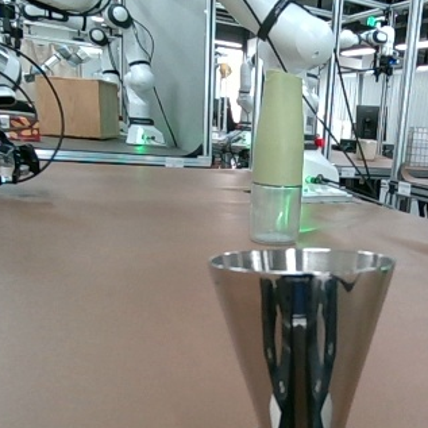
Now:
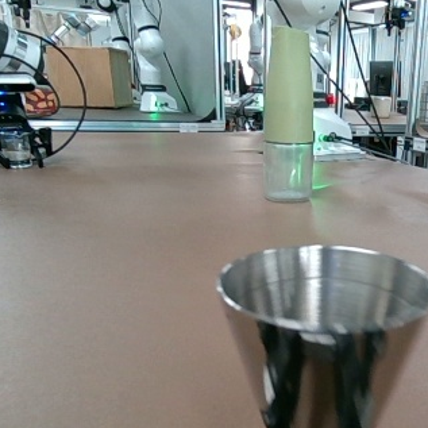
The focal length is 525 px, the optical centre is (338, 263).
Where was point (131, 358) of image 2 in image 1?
[102, 416]
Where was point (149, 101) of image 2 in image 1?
[135, 134]
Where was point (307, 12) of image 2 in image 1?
[301, 57]
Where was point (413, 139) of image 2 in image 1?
[398, 183]
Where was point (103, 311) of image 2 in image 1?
[74, 360]
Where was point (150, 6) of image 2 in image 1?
[143, 42]
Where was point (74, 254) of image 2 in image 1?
[48, 294]
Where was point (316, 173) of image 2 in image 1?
[303, 216]
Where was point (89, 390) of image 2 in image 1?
out of view
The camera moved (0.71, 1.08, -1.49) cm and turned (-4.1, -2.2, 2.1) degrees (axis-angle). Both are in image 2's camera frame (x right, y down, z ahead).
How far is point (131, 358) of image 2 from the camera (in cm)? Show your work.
In image 1: (102, 416)
Lens distortion: small
Without the rotation = (102, 416) rotated by (4.1, 2.2, -2.1) degrees = (135, 382)
Disparity in y = 382 − 358 = 24 px
Pixels from centre = 382 − 263 = 119 px
Depth = (focal length × move down − pixels from centre × move ahead) / disparity = (525 × 1.08 − 119 × (-1.49)) / 24 = (567 − (-177.31)) / 24 = 744.31 / 24 = 31.0 cm
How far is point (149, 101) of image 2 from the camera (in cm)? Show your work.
In image 1: (135, 134)
Lens distortion: small
Without the rotation = (135, 134) rotated by (4.1, 2.2, -2.1) degrees = (149, 103)
Disparity in y = 103 − 101 = 2 px, too small to triangulate
Depth ≈ 283.3 cm
